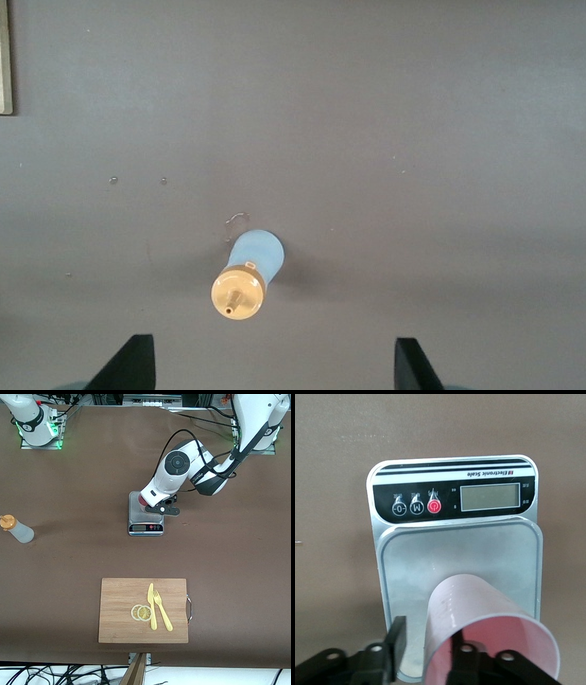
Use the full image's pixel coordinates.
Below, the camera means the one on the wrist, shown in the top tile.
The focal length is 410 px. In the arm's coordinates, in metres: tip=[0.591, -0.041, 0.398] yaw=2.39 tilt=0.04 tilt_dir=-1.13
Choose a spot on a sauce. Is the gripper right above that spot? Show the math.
Sauce: pixel (249, 277)
Spot straight below the gripper: (304, 210)
Error right in the picture ≈ -0.051 m
Error up in the picture ≈ -0.045 m
Picture right, in the arm's axes = (cos(yaw), sin(yaw)) = (cos(2.39), sin(2.39)) = (-0.731, 0.683)
Picture up, in the arm's axes = (-sin(yaw), cos(yaw)) = (-0.683, -0.731)
Move = error right × picture right + error up × picture up = -0.051 × (-0.731, 0.683) + (-0.045) × (-0.683, -0.731) = (0.068, -0.002) m
Goal = tip + move = (0.591, -0.041) + (0.068, -0.002) = (0.659, -0.043) m
Distance to move = √(0.068² + (-0.002)²) = 0.068 m
Lined up (within 0.02 m)? 0.068 ≥ 0.02, so no
